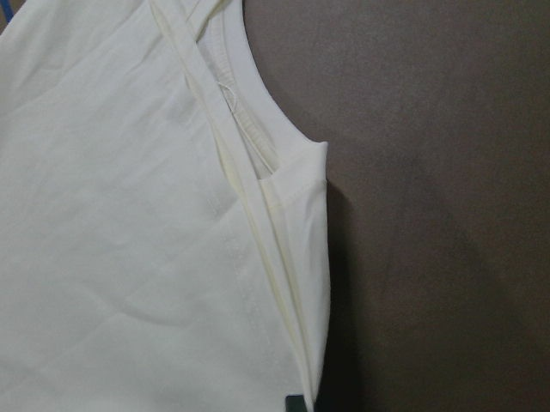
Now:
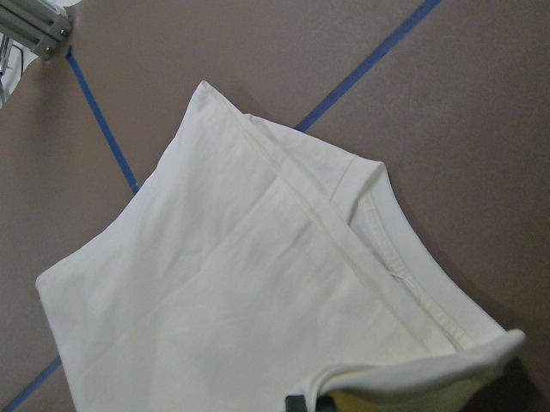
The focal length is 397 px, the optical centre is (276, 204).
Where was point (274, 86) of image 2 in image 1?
out of view
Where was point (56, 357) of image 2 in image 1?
out of view
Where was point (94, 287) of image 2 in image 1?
out of view
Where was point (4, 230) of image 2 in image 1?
out of view
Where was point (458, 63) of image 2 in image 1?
out of view
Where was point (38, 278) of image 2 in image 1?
out of view
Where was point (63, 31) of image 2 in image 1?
out of view
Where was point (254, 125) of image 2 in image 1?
out of view
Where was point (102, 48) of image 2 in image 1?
out of view
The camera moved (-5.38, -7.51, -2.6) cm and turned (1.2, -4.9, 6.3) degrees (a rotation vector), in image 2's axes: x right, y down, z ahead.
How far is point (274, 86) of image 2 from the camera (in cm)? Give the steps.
Same point in image 1: out of view, so can't triangulate
Depth by eye: about 35.3 cm
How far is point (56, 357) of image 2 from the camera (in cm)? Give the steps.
Same point in image 1: out of view, so can't triangulate
Depth by eye: about 40.7 cm
